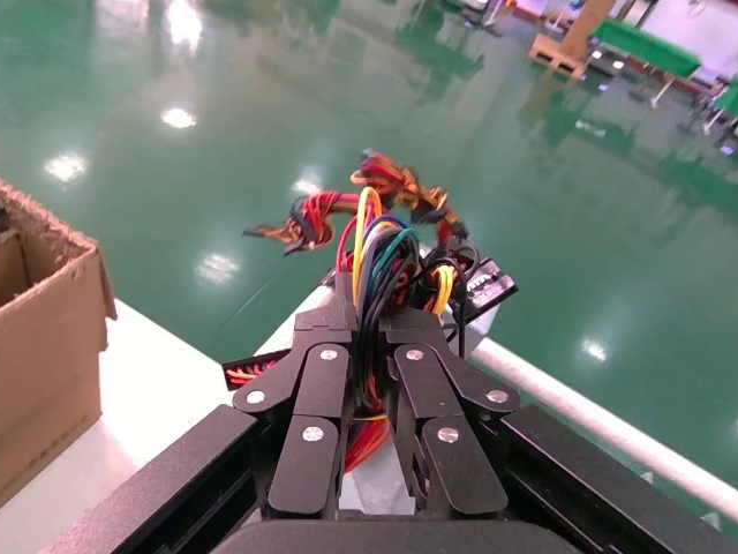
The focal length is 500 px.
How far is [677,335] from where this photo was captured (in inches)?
92.63

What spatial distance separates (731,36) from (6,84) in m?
6.48

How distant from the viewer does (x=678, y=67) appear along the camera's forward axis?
4.94 meters

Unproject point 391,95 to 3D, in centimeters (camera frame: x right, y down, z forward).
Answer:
(12.6, -107.6, 300.6)

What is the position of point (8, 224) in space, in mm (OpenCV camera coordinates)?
(-320, -47, 420)

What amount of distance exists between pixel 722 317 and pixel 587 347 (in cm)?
95.9

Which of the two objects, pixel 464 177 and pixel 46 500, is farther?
pixel 464 177

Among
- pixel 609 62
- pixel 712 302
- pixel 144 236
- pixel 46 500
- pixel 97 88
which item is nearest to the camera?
pixel 46 500

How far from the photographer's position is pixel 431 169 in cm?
265.0

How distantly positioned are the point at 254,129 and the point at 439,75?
182.3 cm

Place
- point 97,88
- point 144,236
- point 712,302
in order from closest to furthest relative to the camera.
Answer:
1. point 144,236
2. point 97,88
3. point 712,302

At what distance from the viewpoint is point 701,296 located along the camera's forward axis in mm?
2647

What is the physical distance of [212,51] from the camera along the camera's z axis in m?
2.60

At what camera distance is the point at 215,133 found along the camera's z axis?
2093 millimetres

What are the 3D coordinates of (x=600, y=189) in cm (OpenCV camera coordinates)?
(137.5, -52.1, 312.4)

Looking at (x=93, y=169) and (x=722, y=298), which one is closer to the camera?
(x=93, y=169)

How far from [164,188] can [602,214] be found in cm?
234.0

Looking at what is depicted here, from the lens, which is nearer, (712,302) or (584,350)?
(584,350)

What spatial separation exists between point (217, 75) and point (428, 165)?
3.793 feet

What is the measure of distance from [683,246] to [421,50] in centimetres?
218.3

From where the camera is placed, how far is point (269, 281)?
161.5 centimetres

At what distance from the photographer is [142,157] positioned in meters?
1.83

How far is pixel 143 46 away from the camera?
2.41 metres
